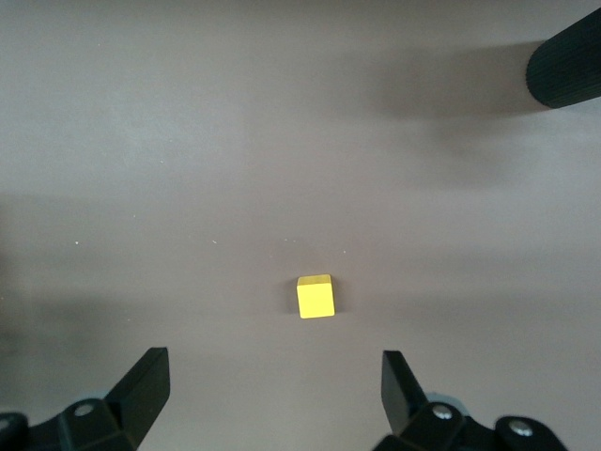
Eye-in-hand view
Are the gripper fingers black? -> Yes, they're black.
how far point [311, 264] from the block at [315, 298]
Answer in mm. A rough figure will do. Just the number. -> 63
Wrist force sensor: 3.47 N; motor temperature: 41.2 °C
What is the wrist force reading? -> 3.47 N
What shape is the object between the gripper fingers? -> It is shaped like a cube.
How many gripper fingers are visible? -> Two fingers.
